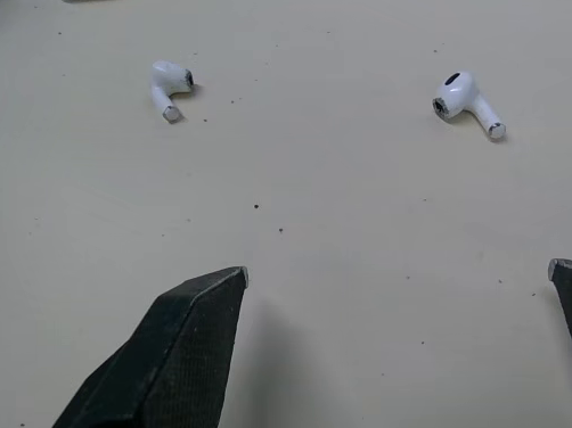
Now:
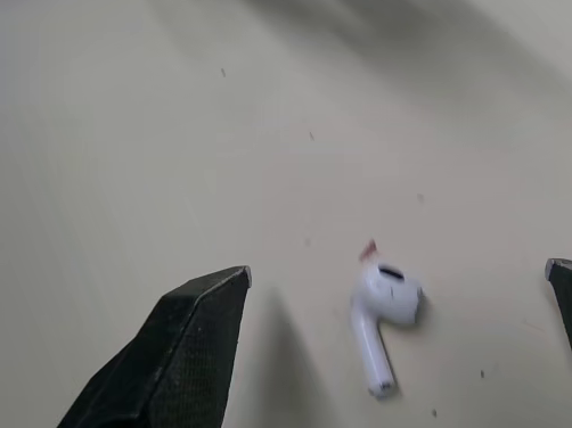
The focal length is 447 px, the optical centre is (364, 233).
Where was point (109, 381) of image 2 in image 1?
on the gripper
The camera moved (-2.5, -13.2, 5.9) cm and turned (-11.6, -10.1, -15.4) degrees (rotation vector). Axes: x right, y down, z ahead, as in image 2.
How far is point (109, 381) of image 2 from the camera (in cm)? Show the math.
Same point in image 1: it moves with the camera, so can't triangulate
Estimated depth ~ 6.1 cm
